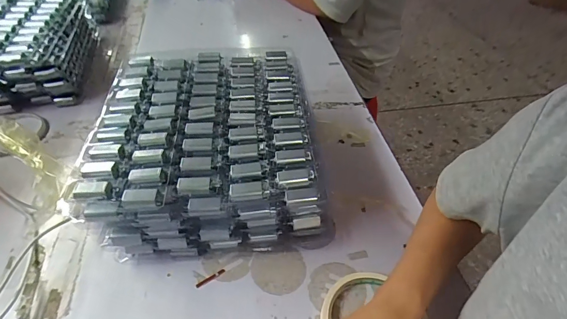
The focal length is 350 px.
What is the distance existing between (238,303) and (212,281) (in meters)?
0.035

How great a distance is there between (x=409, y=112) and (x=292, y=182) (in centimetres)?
150.1

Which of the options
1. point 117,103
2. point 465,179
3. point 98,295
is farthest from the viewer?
point 117,103

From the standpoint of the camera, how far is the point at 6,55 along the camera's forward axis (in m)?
0.464

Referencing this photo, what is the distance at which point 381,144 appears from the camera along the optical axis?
48.6 centimetres

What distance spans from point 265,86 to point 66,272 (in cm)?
28.5

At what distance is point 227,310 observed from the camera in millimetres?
327

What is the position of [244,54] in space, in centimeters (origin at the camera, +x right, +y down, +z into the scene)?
(-4.9, -13.3, 44.7)

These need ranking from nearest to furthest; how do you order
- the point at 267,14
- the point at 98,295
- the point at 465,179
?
the point at 465,179 < the point at 98,295 < the point at 267,14

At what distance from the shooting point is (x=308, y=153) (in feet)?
1.089

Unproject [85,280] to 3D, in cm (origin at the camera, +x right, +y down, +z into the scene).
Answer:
(-19.4, 11.9, 34.6)

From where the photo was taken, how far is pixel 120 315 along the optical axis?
32.2 cm

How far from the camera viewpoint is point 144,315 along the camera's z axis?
0.322 m

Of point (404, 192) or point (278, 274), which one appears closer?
point (278, 274)

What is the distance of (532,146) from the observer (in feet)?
0.783

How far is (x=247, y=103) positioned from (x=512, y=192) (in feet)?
0.831

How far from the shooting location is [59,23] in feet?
1.781

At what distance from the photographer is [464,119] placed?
1.654 metres

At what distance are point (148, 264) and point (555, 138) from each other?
35.3cm

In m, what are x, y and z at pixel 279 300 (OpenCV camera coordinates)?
(-0.004, 0.133, 0.332)

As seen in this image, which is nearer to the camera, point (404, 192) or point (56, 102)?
point (404, 192)

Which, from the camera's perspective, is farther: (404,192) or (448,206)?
(404,192)

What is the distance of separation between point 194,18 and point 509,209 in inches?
33.33
